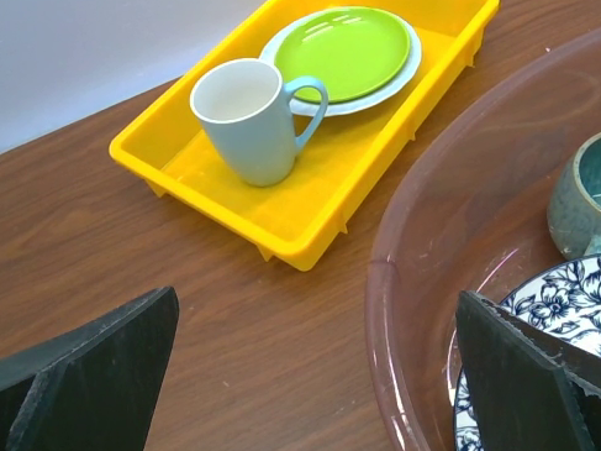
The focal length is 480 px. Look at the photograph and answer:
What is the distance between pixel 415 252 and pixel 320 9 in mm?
452

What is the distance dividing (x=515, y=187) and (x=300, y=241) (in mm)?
172

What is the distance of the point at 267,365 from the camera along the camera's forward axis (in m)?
0.39

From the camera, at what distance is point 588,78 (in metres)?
0.31

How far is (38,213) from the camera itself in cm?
54.7

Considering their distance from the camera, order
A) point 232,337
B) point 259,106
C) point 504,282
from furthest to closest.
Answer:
point 259,106 → point 232,337 → point 504,282

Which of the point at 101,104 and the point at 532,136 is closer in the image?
the point at 532,136

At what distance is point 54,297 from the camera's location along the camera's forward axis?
1.573ft

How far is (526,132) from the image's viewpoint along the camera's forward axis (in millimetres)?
318

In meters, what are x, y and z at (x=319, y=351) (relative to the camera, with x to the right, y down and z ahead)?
(0.015, 0.102, 0.390)

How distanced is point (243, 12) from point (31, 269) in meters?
0.40

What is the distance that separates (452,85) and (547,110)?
0.22 metres

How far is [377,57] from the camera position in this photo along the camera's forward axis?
0.51m

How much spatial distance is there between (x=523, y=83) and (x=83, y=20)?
19.83 inches

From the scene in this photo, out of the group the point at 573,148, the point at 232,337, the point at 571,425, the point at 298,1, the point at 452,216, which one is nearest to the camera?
the point at 571,425

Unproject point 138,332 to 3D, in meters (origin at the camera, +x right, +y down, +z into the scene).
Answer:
(-0.040, 0.027, 0.124)

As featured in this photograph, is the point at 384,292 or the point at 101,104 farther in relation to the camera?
the point at 101,104

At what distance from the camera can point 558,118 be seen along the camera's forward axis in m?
0.32

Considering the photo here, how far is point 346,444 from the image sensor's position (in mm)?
347

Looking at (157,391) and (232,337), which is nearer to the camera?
(157,391)

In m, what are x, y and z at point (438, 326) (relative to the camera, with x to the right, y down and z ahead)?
(0.107, 0.079, 0.366)

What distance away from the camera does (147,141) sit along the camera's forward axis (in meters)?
0.51

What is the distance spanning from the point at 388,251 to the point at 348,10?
1.291 ft
